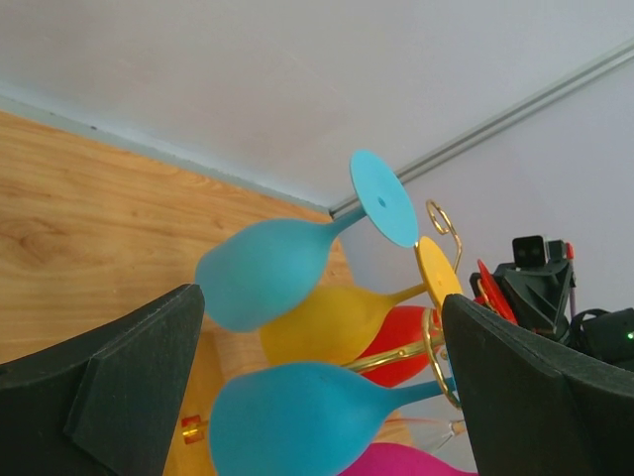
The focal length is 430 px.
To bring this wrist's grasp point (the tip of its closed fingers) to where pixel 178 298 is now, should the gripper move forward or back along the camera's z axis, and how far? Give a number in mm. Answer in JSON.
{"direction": "back", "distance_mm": 20}

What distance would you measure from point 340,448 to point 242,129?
533mm

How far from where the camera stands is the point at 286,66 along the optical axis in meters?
0.582

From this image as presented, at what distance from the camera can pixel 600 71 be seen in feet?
2.606

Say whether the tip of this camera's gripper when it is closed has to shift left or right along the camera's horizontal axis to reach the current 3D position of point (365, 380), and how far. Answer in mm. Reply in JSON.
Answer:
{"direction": "right", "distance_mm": 30}

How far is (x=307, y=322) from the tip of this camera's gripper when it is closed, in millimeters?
227

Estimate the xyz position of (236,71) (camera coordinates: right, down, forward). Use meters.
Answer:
(-0.106, -0.217, 0.561)

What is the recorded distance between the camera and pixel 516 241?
1.838 feet

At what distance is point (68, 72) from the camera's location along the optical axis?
1.583 ft

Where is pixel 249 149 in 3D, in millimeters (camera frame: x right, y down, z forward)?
(-116, -151, 732)

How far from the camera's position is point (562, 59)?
0.769m

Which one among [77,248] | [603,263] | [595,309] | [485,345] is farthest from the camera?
[603,263]

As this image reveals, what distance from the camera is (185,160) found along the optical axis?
0.678 m

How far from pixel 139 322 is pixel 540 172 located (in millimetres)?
901

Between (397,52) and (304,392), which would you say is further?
(397,52)

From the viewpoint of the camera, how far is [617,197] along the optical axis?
0.771 m

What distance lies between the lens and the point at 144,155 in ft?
2.010

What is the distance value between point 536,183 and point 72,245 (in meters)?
0.810

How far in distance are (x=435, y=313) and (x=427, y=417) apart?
680 millimetres

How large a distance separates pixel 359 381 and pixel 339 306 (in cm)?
10.8

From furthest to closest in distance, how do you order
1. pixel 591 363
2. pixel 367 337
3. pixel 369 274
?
1. pixel 369 274
2. pixel 367 337
3. pixel 591 363

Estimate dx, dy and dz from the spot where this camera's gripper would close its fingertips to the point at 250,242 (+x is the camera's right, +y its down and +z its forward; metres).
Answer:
(-0.053, -0.017, 0.184)

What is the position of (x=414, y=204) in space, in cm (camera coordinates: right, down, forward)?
(22.4, -7.6, 98.4)

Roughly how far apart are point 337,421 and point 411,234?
133 mm

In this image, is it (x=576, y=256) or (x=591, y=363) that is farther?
(x=576, y=256)

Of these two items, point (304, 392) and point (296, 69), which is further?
point (296, 69)

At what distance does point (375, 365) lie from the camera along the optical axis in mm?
323
